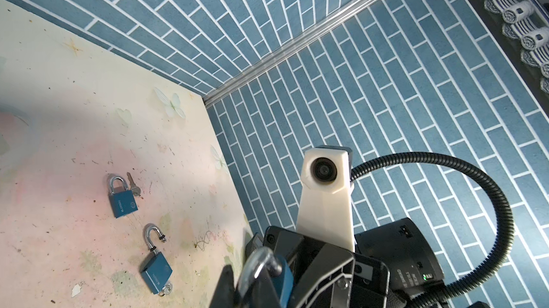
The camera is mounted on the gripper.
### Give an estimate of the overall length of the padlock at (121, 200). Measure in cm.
7 centimetres

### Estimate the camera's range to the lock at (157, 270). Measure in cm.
35 centimetres

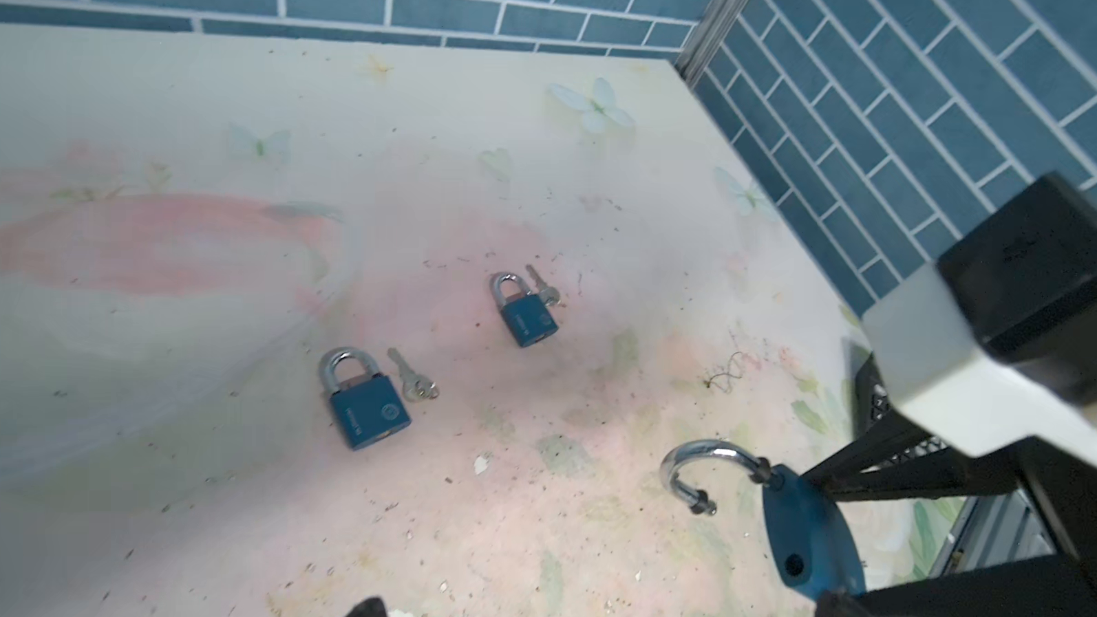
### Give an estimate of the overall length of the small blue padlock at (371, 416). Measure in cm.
7 centimetres

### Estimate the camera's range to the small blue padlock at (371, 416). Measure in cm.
30 centimetres

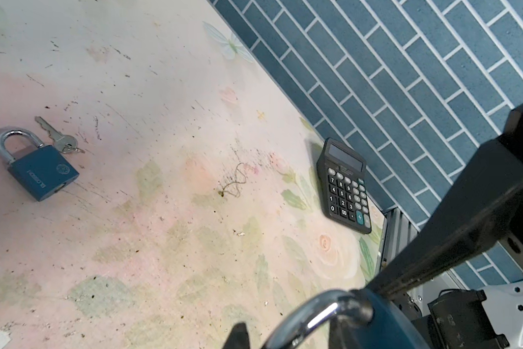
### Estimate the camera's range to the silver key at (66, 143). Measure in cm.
32 centimetres

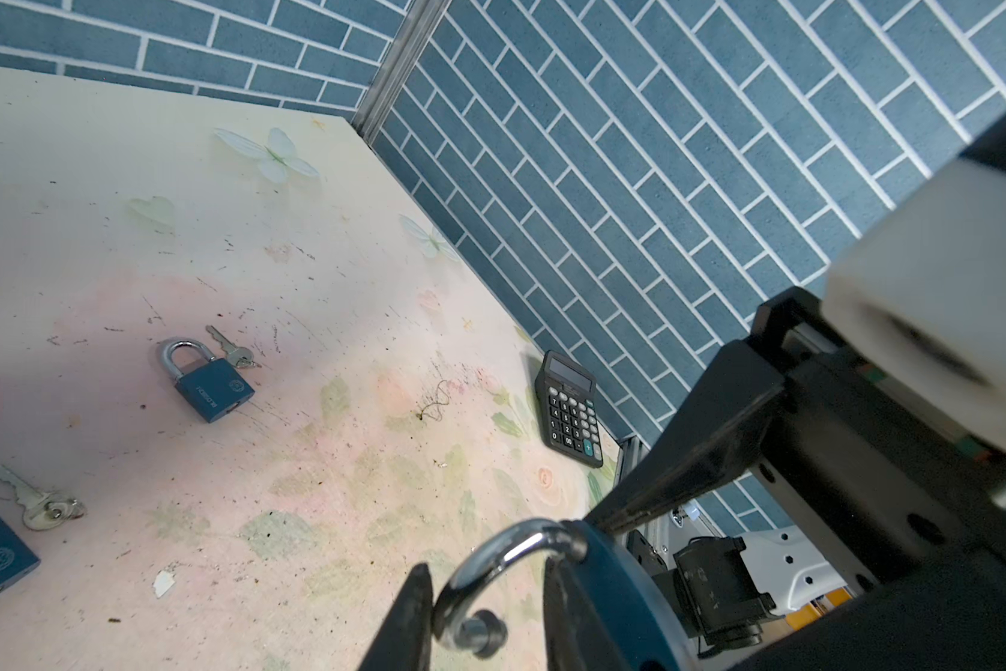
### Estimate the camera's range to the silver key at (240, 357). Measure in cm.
33 centimetres

